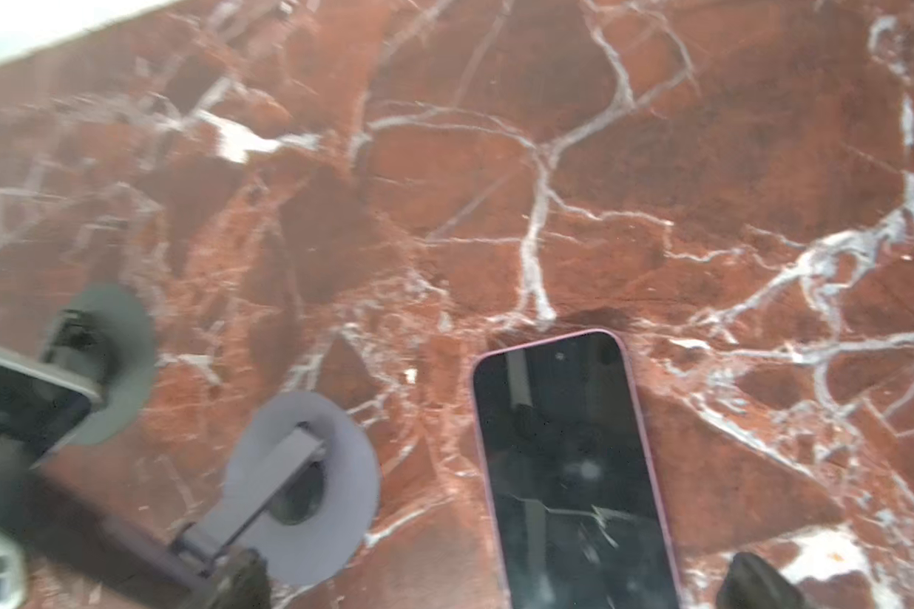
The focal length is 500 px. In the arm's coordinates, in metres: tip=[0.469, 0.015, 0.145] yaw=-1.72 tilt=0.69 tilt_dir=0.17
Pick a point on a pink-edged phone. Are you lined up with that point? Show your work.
Pink-edged phone: at (582, 526)
Going straight down, the gripper lands at: (567, 472)
Error right in the picture ≈ 0.006 m
Error up in the picture ≈ -0.020 m
Picture right, in the arm's axes = (cos(yaw), sin(yaw)) = (cos(-1.72), sin(-1.72)) = (-0.149, -0.989)
Picture up, in the arm's axes = (-sin(yaw), cos(yaw)) = (0.989, -0.149)
Move = error right × picture right + error up × picture up = 0.006 × (-0.149, -0.989) + (-0.020) × (0.989, -0.149) = (-0.021, -0.003) m
New position = tip + move = (0.469, 0.015) + (-0.021, -0.003) = (0.448, 0.012) m
Length of the move = √((-0.021)² + (-0.003)²) = 0.021 m
Lined up (within 0.02 m)? 0.021 ≥ 0.02, so no
